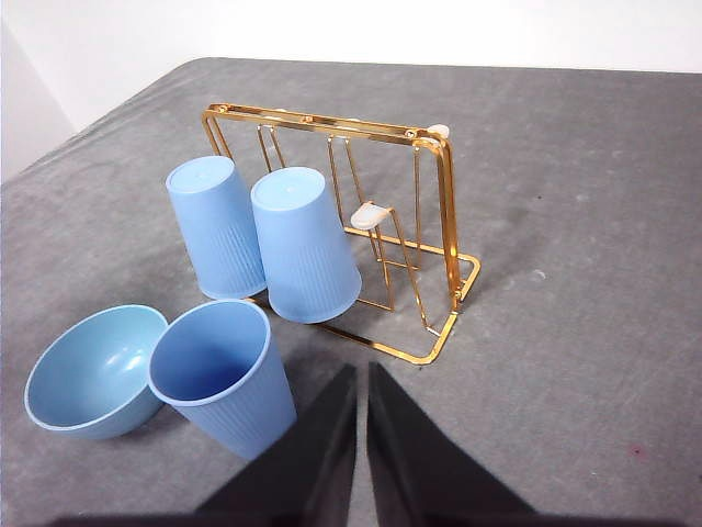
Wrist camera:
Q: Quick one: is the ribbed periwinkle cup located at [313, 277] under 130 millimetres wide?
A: yes
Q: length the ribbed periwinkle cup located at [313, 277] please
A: 126 millimetres
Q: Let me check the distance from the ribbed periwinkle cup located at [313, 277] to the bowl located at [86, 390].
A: 231 millimetres
